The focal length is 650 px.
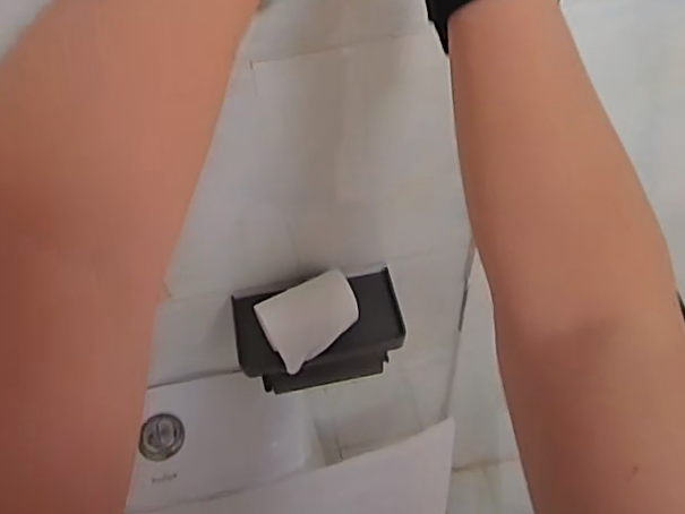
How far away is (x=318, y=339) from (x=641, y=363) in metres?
0.419

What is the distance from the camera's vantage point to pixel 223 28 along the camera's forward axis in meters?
0.261

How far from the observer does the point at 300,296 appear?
0.680 meters

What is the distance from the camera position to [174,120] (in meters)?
0.242

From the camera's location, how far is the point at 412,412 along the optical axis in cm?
113.7

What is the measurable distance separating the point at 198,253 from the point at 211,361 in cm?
13.2

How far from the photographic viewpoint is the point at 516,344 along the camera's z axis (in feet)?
1.053

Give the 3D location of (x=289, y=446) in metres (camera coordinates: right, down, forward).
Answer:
(-0.071, 0.254, 0.877)

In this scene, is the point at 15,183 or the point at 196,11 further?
the point at 196,11

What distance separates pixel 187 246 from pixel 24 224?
0.491m

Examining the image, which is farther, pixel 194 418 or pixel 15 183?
pixel 194 418

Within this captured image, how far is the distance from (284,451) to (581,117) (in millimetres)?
685

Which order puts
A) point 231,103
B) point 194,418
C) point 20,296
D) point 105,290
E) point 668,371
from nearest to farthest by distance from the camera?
1. point 20,296
2. point 105,290
3. point 668,371
4. point 231,103
5. point 194,418

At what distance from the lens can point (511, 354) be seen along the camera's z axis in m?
0.326

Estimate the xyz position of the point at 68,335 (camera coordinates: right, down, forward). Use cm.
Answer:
(-8.6, 2.5, 20.6)

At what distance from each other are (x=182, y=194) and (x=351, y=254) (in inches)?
18.41

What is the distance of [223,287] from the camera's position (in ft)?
2.361

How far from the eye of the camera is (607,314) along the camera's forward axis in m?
0.296

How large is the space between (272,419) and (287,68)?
0.469 m

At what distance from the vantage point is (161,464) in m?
0.806

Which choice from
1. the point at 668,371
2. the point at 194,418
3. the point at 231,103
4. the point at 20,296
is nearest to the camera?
the point at 20,296

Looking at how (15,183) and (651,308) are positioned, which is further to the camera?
(651,308)

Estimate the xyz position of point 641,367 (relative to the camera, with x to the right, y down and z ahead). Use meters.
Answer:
(0.131, 0.049, 0.288)
